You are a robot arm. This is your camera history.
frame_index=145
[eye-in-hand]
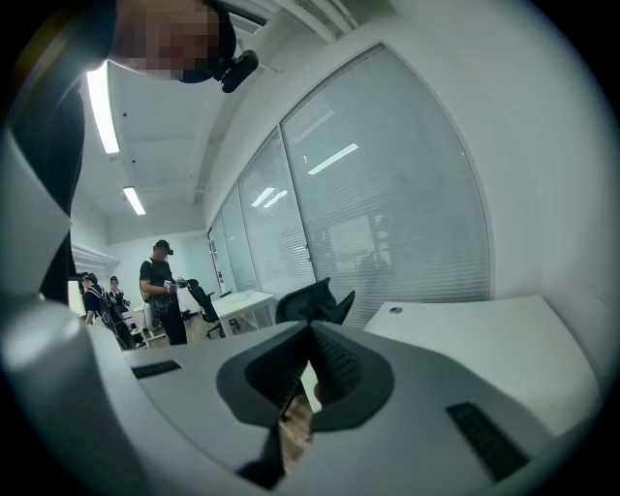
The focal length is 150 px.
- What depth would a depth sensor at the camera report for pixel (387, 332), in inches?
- The camera is 20.0 inches from pixel (387, 332).
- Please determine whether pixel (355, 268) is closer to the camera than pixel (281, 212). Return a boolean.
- True
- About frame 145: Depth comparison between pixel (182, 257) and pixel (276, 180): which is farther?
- Pixel (182, 257) is deeper.
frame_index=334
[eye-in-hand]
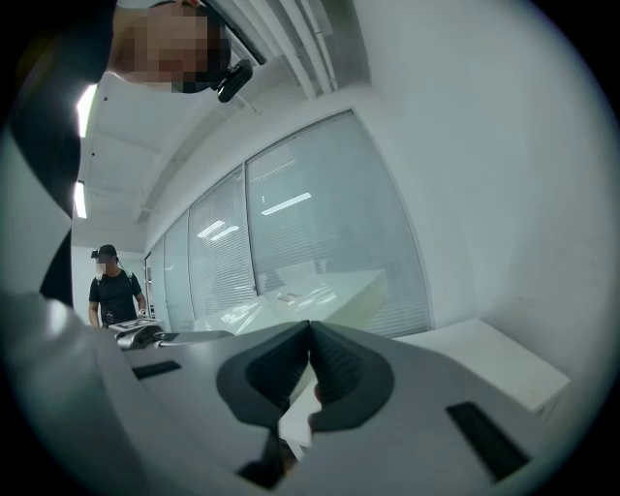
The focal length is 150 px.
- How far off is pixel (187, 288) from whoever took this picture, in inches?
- Looks like 55.8 inches.
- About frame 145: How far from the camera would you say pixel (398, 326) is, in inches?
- Its depth is about 20.5 inches.
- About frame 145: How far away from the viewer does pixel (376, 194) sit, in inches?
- Somewhere near 28.3 inches.
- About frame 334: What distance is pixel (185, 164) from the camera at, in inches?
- It's about 75.7 inches away.
